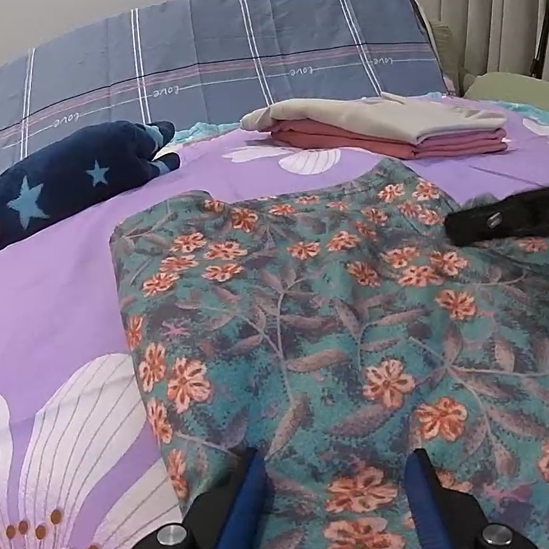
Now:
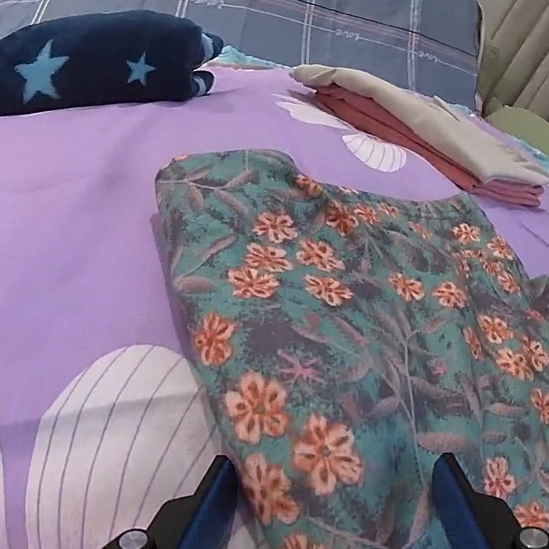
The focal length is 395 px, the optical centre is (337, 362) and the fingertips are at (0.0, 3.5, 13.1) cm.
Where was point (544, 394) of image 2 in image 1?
[458, 294]
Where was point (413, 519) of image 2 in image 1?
[275, 433]
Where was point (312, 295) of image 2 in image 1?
[205, 279]
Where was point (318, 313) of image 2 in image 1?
[204, 289]
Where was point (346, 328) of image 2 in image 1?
[223, 293]
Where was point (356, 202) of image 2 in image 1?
[271, 205]
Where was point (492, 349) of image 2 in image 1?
[395, 274]
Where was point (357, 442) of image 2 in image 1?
[209, 371]
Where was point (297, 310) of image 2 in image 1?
[185, 291]
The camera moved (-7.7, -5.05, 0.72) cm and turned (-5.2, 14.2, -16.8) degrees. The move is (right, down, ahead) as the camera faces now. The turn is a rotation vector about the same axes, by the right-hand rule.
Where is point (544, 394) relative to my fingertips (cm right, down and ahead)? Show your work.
In image 1: (458, 294)
Lens distortion: too large to triangulate
Depth ≈ 16.5 cm
Right of the camera ≈ 9.6 cm
Down from the camera ≈ 1.5 cm
From the fingertips = (right, down, depth) - fingertips = (9.6, 1.5, 16.5) - (0.0, 3.5, 13.1) = (9.6, -2.0, 3.4) cm
Between the fingers? no
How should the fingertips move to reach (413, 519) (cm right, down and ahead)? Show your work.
In image 1: (275, 433)
Lens distortion: noticeable, but triangulation still works here
Without the rotation = (275, 433) rotated by (5.2, -14.2, 16.8) degrees = (157, 364)
Parallax in x = 157 - 413 = -256 px
Pixels from centre = 157 - 337 = -180 px
Depth = (focal length * move right - pixels from centre * move ahead) / parallax = (395 * (-7.7) - (-180) * 0.72) / (-256) = (-3041.5 - (-129.6)) / (-256) = -2911.9 / (-256) = 11.4 cm
Right of the camera ≈ 2.4 cm
Down from the camera ≈ 4.9 cm
From the fingertips = (right, down, depth) - fingertips = (2.4, 4.9, 11.4) - (0.0, 3.5, 13.1) = (2.4, 1.4, -1.7) cm
Between the fingers? maybe
